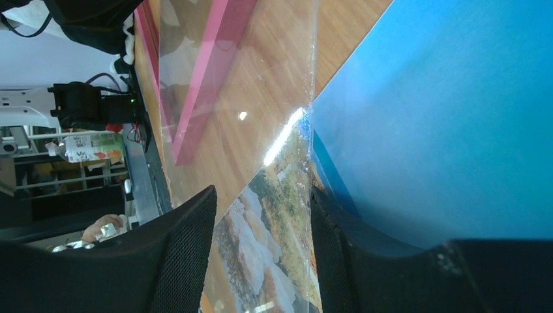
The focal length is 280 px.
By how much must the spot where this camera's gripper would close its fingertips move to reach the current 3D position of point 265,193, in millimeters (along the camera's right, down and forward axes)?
(0, 7, 48)

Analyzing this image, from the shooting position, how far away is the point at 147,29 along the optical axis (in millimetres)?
431

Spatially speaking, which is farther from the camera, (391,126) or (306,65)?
(306,65)

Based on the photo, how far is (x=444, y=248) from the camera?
0.121 feet

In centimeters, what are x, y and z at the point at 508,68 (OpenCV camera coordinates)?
(6.5, -2.4, 7.7)

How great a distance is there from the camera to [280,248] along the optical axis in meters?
0.189

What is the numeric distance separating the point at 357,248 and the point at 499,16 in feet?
0.246

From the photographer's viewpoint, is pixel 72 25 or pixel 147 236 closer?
pixel 147 236

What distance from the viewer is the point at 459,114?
0.088 m

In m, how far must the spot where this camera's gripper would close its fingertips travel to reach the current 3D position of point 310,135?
0.039

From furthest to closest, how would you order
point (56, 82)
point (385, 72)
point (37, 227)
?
point (37, 227) > point (56, 82) > point (385, 72)

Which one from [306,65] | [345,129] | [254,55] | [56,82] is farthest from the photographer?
[56,82]

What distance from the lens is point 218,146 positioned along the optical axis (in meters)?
0.259

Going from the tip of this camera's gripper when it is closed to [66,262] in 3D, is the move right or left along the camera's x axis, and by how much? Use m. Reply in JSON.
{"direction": "left", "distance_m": 0.027}

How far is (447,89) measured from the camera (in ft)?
0.296

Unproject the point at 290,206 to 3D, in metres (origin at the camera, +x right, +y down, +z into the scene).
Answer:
(0.010, 0.032, 0.174)

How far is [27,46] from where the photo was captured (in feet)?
2.360

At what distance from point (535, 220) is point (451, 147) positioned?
0.094ft

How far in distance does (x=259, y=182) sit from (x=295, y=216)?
0.042 meters

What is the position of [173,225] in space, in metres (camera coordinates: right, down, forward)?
(-0.032, 0.023, 0.090)

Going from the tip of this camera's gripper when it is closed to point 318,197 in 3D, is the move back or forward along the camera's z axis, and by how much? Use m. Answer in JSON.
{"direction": "back", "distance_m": 0.025}

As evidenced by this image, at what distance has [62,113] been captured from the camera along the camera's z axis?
50.9 centimetres

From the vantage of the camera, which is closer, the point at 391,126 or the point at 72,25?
the point at 391,126

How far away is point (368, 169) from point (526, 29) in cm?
6.7

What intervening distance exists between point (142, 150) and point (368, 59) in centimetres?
65.5

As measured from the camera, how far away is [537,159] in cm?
7.4

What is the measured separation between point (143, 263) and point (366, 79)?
10.3cm
